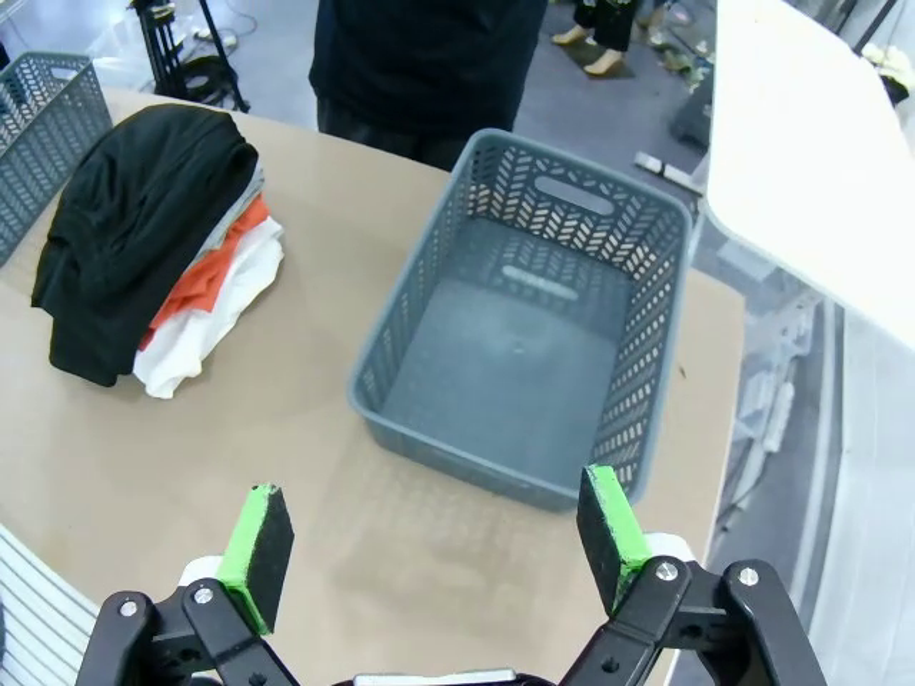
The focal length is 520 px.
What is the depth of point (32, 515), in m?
0.389
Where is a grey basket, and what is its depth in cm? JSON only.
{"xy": [512, 368], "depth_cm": 50.4}
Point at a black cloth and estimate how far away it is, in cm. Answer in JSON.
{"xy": [145, 199], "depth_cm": 36.5}
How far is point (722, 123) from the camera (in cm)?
72.7
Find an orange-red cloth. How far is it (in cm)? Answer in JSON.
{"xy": [195, 292], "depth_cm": 42.5}
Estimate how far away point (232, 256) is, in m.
0.461
